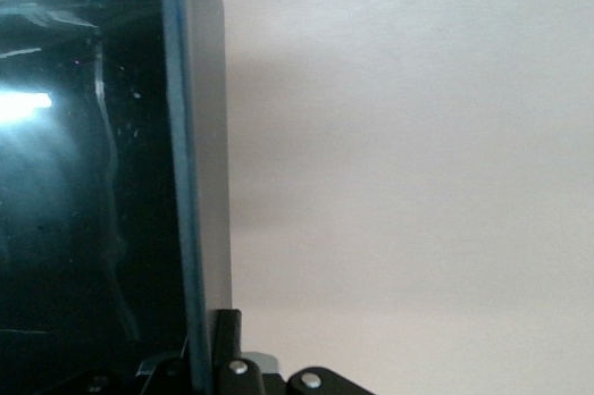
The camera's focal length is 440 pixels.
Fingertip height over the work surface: 178 mm
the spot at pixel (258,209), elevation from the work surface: 0 mm
